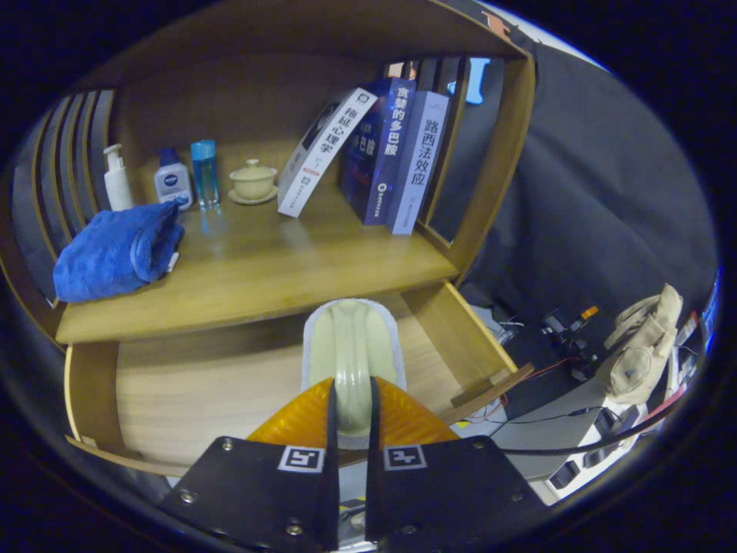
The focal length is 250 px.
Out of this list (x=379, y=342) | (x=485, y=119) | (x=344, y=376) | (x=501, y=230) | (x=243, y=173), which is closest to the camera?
(x=344, y=376)

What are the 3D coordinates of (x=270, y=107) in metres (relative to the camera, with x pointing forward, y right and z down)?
(0.326, -0.168, -0.353)

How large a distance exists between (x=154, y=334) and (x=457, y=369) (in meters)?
0.36

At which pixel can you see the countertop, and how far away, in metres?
[259, 269], 0.261 metres

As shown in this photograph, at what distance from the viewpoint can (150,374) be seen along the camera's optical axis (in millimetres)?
210

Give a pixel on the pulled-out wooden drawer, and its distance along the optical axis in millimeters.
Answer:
[182, 392], 213 millimeters

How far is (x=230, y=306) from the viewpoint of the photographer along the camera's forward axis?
0.699 feet

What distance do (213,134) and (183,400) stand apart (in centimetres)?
48.2

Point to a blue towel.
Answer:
(117, 253)

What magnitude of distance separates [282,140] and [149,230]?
1.041ft

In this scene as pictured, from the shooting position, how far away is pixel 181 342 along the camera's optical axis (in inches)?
10.30

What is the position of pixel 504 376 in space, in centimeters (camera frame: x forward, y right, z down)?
(22.2, 14.9, 12.1)

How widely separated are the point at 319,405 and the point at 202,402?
0.23 meters

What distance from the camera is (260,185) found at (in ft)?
1.15

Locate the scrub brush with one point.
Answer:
[351,349]

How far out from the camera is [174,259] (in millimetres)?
238

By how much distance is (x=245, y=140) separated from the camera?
35.6 cm

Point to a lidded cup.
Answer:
(252, 181)

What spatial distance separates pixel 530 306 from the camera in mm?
979

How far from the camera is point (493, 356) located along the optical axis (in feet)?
0.82

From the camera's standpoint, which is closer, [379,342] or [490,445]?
[490,445]

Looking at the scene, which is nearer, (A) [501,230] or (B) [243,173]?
(B) [243,173]
